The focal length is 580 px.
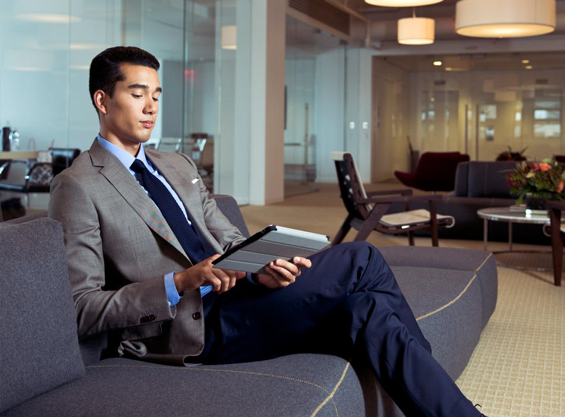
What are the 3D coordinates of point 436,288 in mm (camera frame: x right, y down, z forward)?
(642, 333, 2416)

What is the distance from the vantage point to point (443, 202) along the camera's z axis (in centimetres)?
611

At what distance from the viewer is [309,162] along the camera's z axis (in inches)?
439

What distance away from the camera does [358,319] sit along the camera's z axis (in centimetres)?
153

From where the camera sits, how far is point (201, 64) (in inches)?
295

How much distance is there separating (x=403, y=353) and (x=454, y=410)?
17cm

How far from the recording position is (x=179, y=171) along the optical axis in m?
1.90

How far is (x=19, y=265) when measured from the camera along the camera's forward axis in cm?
121

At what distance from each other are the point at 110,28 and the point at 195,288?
4971 mm

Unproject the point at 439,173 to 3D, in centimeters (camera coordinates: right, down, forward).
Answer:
(248, -56, 918)

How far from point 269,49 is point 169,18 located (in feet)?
7.40

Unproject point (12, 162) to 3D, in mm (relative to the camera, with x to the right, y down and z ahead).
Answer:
(-2406, -410, 5168)

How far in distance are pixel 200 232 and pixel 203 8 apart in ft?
20.8

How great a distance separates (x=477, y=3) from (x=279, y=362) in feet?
17.0

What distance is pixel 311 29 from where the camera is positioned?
10.6m

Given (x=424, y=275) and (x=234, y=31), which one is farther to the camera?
(x=234, y=31)

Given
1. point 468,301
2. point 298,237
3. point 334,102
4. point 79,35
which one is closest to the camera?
point 298,237

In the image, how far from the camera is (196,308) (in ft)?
5.06

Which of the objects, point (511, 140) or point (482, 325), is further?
point (511, 140)

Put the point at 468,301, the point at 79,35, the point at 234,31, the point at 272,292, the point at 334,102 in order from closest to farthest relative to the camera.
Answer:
the point at 272,292 < the point at 468,301 < the point at 79,35 < the point at 234,31 < the point at 334,102

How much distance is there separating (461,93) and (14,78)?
1127cm

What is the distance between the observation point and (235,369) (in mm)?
1455

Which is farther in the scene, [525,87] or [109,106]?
[525,87]
